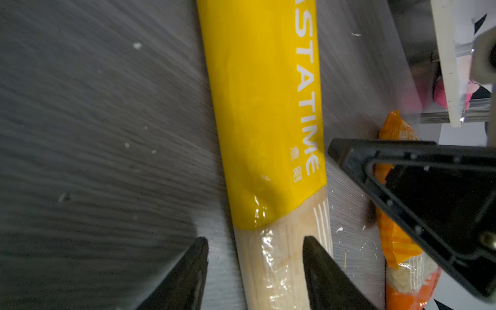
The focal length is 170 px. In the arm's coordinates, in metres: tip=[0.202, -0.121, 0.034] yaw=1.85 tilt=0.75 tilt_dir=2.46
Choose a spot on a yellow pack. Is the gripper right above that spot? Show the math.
Yellow pack: pixel (266, 95)
Where the gripper would land: (240, 237)
Error right in the picture ≈ 0.009 m
Error up in the picture ≈ 0.078 m
Picture right, in the arm's axes = (cos(yaw), sin(yaw)) = (cos(1.85), sin(1.85)) = (-0.276, 0.961)
Picture up, in the arm's axes = (-sin(yaw), cos(yaw)) = (-0.961, -0.276)
Move = error right * picture right + error up * picture up = 0.009 * (-0.276, 0.961) + 0.078 * (-0.961, -0.276) = (-0.077, -0.013) m
Target = tip + move = (0.202, -0.121) + (-0.077, -0.013) = (0.125, -0.134) m
Distance to move = sqrt((-0.077)^2 + (-0.013)^2) = 0.078 m
Lined up (within 0.02 m)? 0.078 >= 0.02, so no
